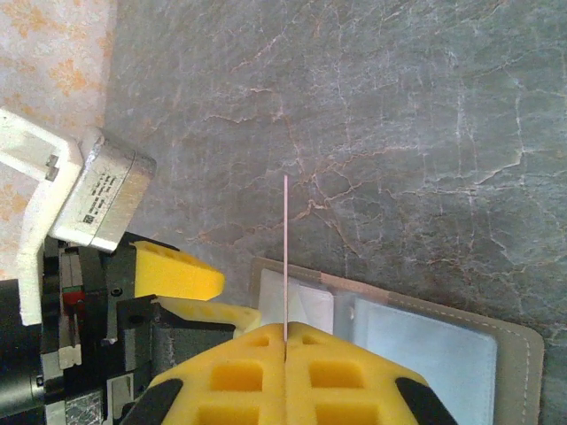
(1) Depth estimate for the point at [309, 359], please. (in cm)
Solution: I'd estimate 7.1 cm.
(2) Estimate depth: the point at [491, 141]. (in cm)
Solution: I'd say 13.5 cm.
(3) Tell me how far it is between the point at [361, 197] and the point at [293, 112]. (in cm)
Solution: Approximately 7.6 cm.
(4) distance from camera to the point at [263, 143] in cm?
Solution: Its depth is about 23.7 cm.
